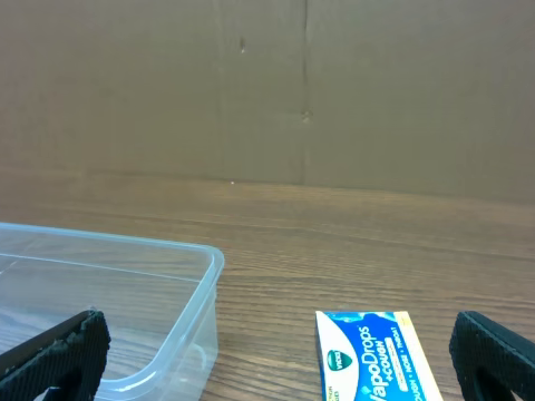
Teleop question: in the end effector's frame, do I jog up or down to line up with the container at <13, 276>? It's down.
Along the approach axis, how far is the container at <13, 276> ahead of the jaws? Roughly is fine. Around 22cm forward.
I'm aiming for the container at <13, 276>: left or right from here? Pretty sure it's left.
